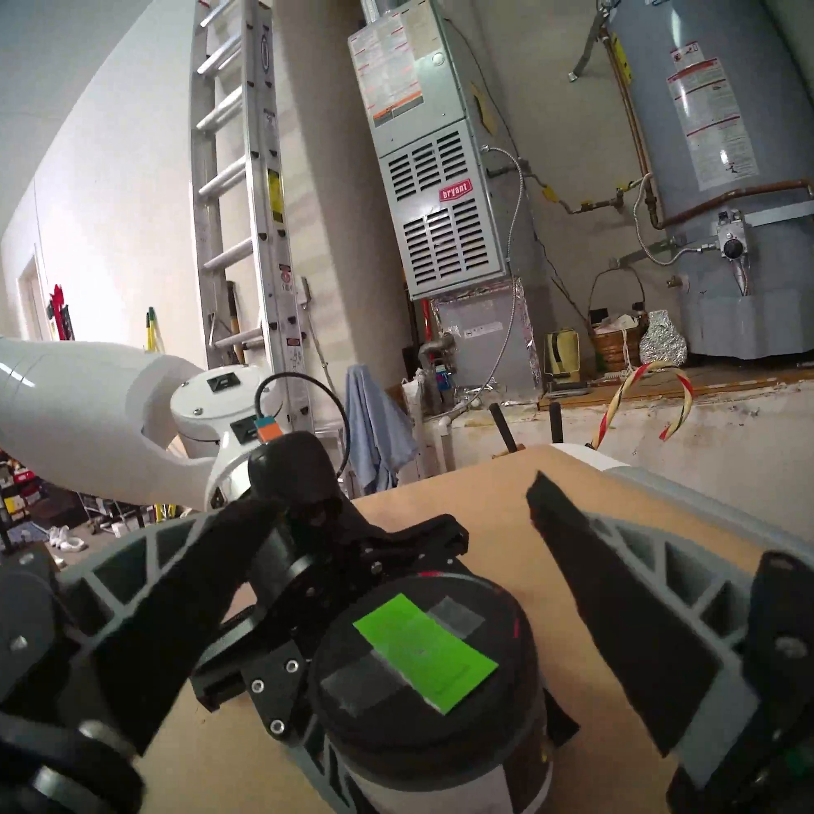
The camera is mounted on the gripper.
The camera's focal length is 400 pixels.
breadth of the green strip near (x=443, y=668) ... 0.8 in
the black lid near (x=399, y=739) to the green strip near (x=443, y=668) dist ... 0.9 in
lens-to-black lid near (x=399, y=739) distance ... 3.6 in
